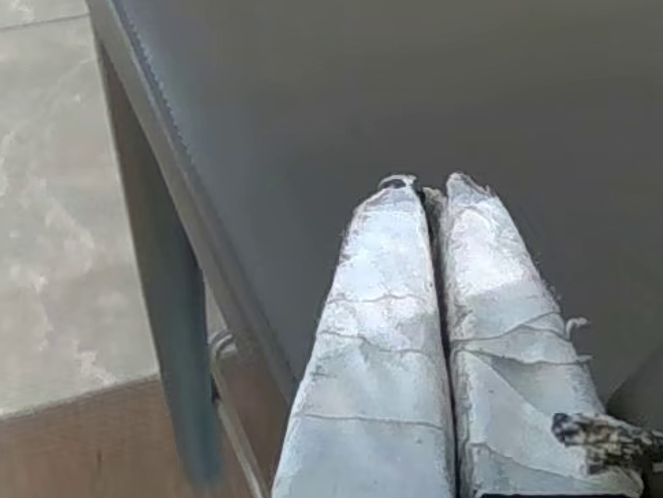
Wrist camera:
(1) i need the depth for point (587,244)
(Unit: m) A rough figure will do.
Solution: approximately 0.27 meters
(2) Compare point (639,298) with point (2,89): which one is closer to the camera?
Solution: point (639,298)
(3) Relative to the camera, is point (350,106) farther off than point (156,225)? (Y/N)
Solution: N
(4) What depth would a depth sensor at the camera report for point (265,324), in m? A rough figure will do.
Solution: approximately 0.26 meters
(5) What's the distance from my viewpoint to point (636,171), in m? A rough figure will do.
Solution: approximately 0.29 meters
(6) Could you work out the distance between point (156,225) and point (2,89), in m? A rough figure will do.
Solution: approximately 0.72 meters
